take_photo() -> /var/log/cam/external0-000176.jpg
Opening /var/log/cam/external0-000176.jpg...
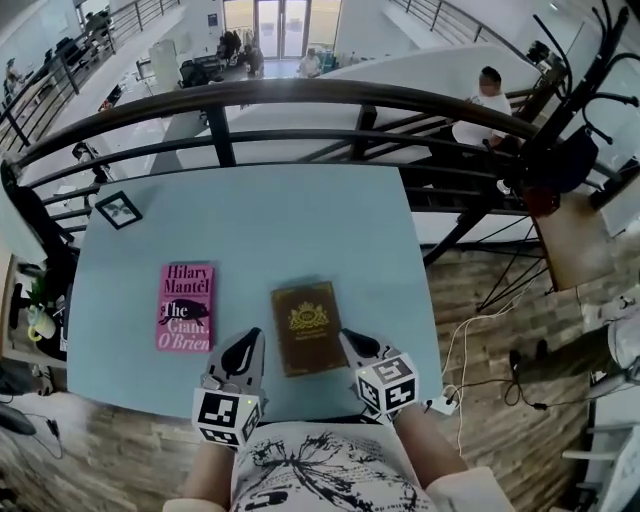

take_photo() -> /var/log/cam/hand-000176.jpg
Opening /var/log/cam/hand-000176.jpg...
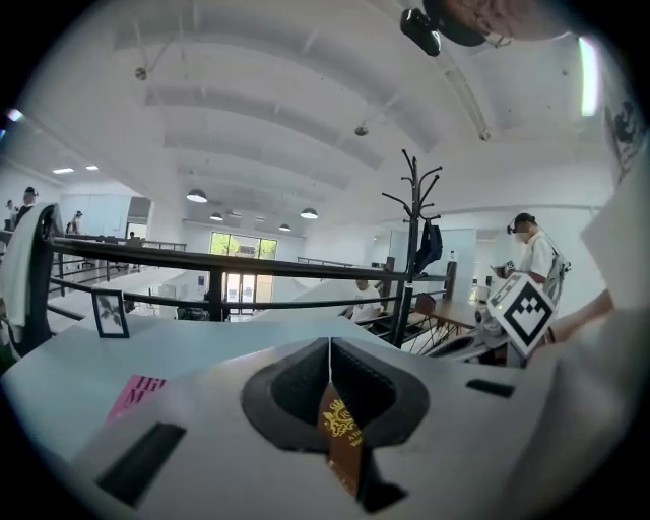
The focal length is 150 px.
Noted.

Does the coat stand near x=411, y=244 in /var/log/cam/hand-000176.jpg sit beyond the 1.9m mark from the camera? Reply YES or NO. NO
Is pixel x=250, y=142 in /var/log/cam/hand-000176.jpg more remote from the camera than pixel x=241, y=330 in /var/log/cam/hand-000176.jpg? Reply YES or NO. YES
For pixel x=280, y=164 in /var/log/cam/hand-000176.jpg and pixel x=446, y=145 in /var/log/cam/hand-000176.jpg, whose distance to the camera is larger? Looks like pixel x=280, y=164 in /var/log/cam/hand-000176.jpg.
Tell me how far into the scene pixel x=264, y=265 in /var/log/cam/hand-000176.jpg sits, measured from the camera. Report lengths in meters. Looks like 0.71m.
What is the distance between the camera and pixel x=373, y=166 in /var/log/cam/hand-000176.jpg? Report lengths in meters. Its depth is about 3.57m.
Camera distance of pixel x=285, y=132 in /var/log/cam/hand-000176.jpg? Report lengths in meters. Depth: 2.66m.
